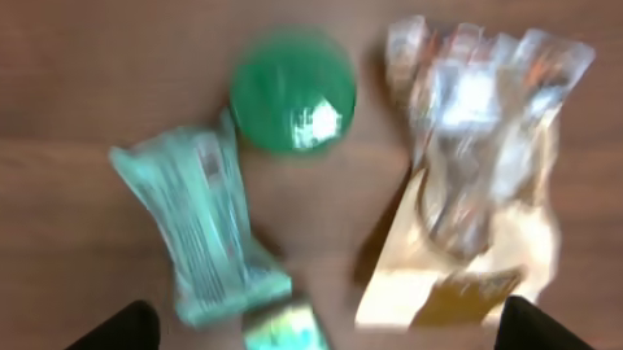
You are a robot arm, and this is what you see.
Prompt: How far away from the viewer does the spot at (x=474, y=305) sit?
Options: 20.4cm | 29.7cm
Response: 29.7cm

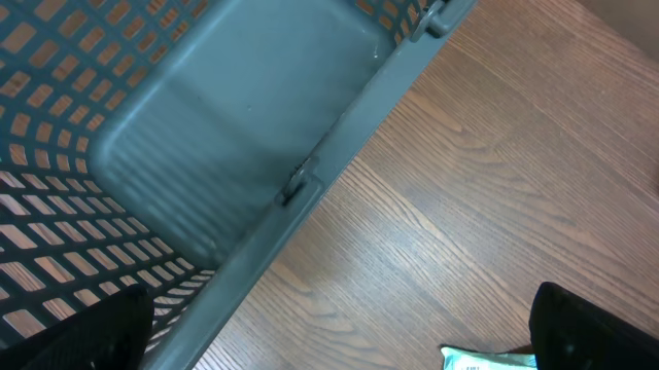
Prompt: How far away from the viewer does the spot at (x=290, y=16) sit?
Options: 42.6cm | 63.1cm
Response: 42.6cm

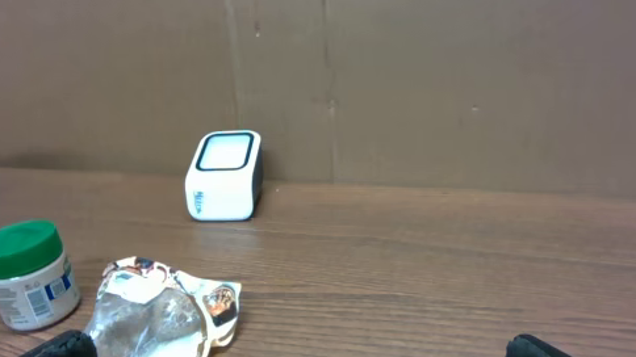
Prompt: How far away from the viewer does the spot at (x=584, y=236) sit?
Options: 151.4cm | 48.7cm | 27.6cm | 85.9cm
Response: 48.7cm

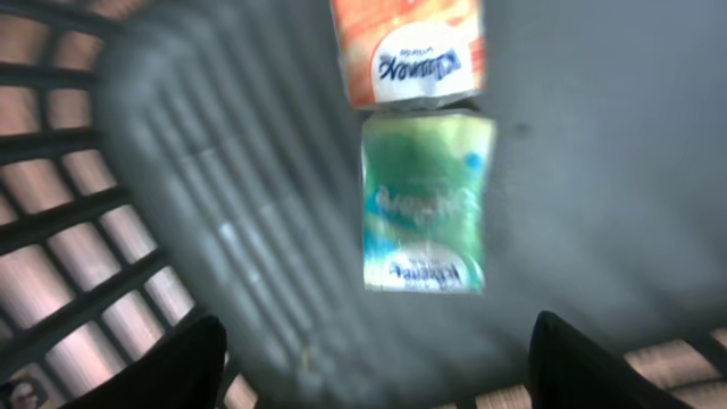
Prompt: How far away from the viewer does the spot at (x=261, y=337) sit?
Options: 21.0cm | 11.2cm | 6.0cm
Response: 21.0cm

